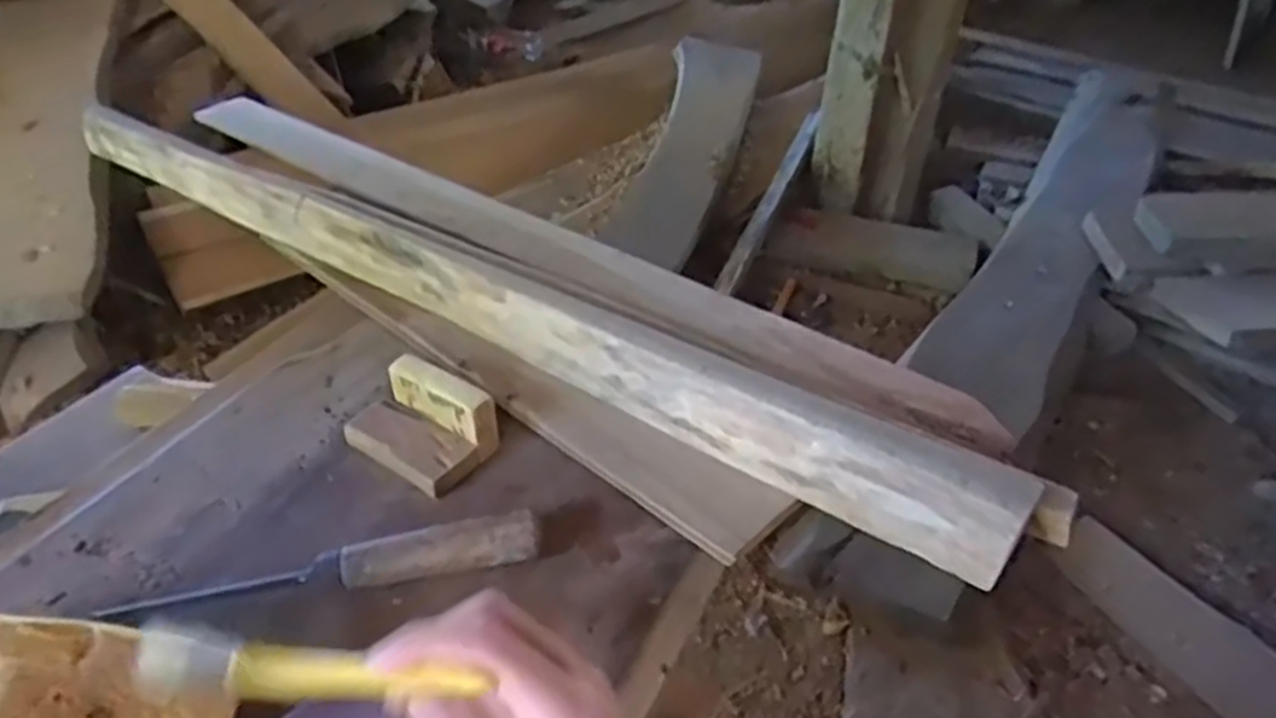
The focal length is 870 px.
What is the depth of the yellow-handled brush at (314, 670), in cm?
33.7
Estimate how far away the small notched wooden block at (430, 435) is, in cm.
55.5
